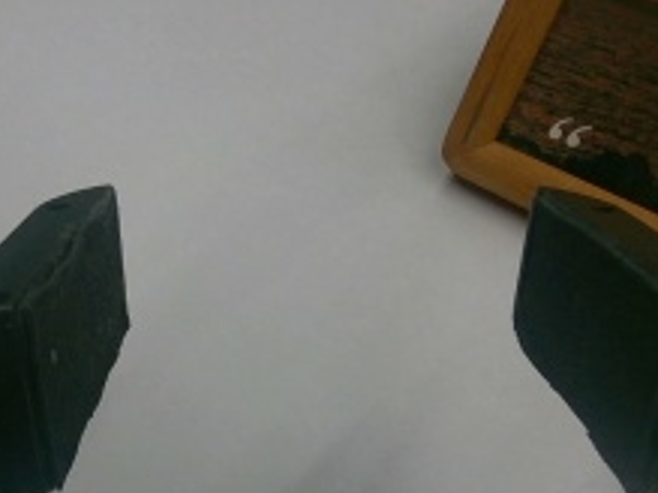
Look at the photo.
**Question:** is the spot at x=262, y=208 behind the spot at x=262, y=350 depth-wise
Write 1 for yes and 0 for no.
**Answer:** 1

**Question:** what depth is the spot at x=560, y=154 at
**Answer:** 20.4cm

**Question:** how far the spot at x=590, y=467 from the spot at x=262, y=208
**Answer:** 11.7cm

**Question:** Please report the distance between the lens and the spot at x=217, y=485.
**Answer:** 14.4cm

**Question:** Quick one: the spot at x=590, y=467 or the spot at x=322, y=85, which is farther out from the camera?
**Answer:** The spot at x=322, y=85

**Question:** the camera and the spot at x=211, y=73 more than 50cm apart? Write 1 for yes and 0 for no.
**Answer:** 0

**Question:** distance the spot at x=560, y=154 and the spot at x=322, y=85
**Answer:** 10.0cm

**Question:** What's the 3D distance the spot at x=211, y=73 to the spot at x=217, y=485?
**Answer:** 17.0cm

